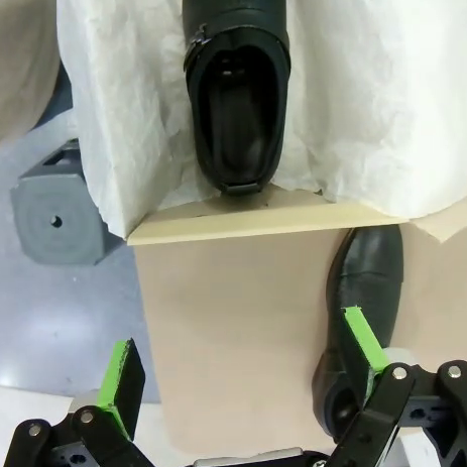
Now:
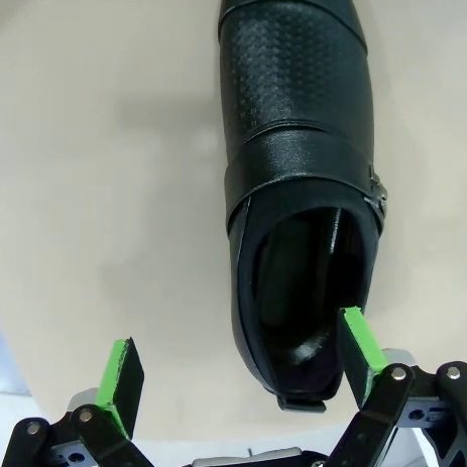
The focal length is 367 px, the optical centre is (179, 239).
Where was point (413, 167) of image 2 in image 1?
[411, 325]
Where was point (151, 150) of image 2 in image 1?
[281, 318]
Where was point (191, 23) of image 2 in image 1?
[316, 258]
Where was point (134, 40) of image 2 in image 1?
[283, 263]
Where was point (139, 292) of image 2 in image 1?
[257, 381]
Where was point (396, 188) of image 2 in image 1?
[400, 335]
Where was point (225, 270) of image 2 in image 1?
[305, 372]
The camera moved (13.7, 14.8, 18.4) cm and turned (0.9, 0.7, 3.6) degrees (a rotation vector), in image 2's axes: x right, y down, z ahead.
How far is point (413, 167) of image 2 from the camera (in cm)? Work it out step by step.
Same point in image 1: (411, 325)
Lens distortion: too large to triangulate
Estimated depth ≈ 21.6 cm
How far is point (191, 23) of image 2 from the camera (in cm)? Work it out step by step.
Same point in image 1: (316, 258)
Lens distortion: too large to triangulate
Estimated depth ≈ 19.6 cm
